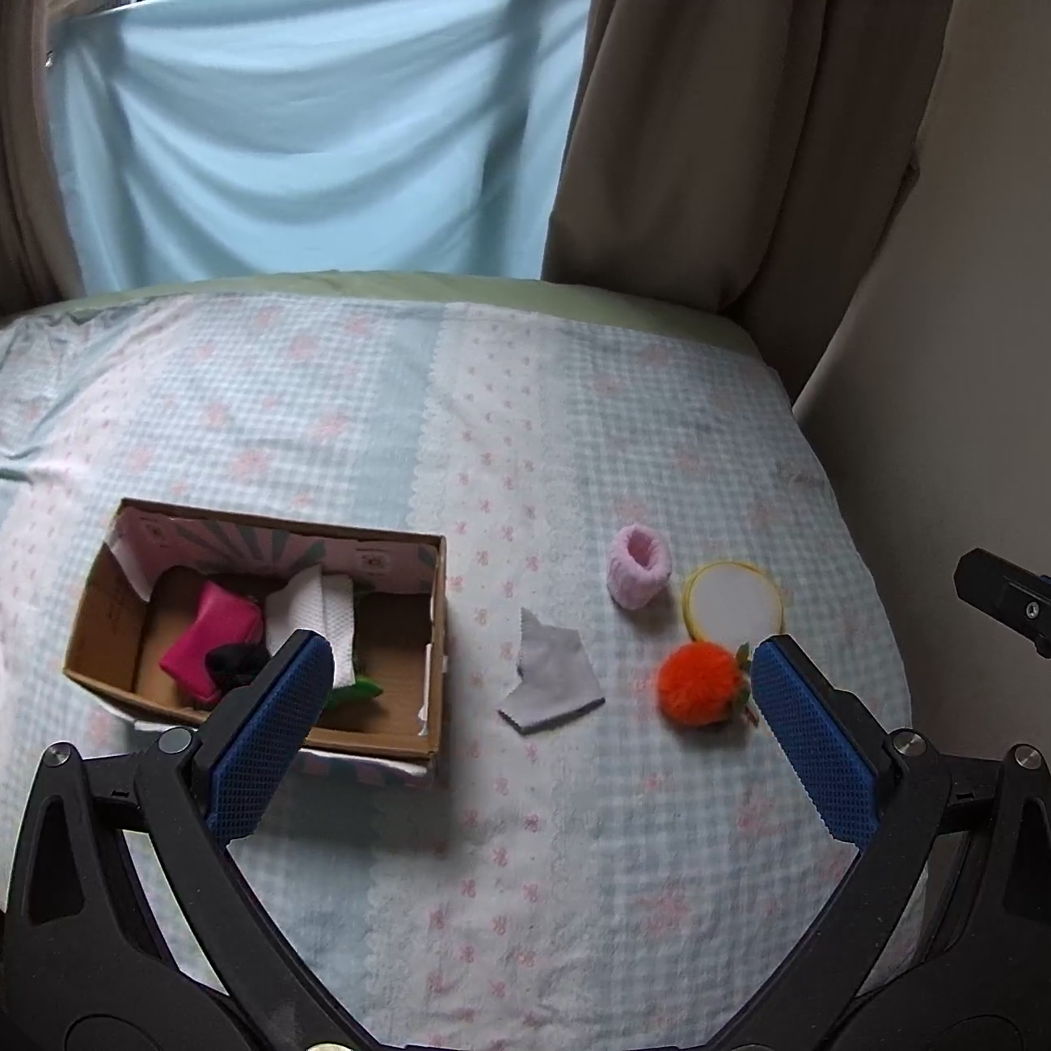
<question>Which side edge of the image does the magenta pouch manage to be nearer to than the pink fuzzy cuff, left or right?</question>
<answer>left</answer>
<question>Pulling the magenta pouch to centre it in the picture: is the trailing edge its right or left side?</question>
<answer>left</answer>
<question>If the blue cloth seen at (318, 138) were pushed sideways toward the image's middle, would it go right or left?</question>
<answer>right</answer>
